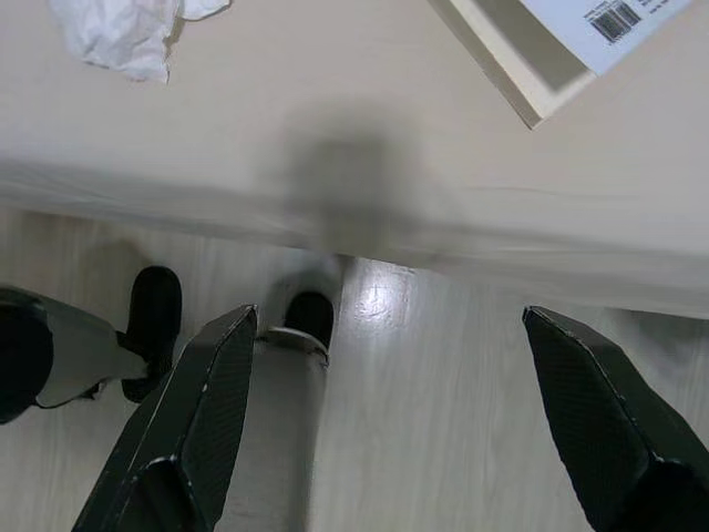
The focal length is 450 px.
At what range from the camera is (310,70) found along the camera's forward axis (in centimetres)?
25.1

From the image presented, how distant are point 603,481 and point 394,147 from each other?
0.659 ft

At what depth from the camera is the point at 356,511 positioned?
713 millimetres

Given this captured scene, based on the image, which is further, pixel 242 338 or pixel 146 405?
pixel 242 338

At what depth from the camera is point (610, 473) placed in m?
0.073

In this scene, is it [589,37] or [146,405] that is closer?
[146,405]

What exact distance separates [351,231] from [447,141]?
7.4 cm

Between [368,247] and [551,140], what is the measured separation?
11.8 cm

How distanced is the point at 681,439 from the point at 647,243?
8.89 inches

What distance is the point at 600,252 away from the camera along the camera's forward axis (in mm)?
260

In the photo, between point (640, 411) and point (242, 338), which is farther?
point (242, 338)

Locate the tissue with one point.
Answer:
[115,28]

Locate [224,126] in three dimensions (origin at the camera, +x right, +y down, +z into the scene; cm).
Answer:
(-7.4, -7.4, 25.2)

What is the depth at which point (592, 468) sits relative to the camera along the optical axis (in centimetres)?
7.9

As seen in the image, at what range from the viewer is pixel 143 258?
2.236 ft

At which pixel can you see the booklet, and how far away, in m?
[604,24], 0.207 m

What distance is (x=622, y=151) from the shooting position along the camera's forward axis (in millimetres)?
240

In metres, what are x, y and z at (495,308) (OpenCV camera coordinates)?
(0.222, 0.080, 0.700)

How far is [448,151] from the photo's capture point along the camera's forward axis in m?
0.247
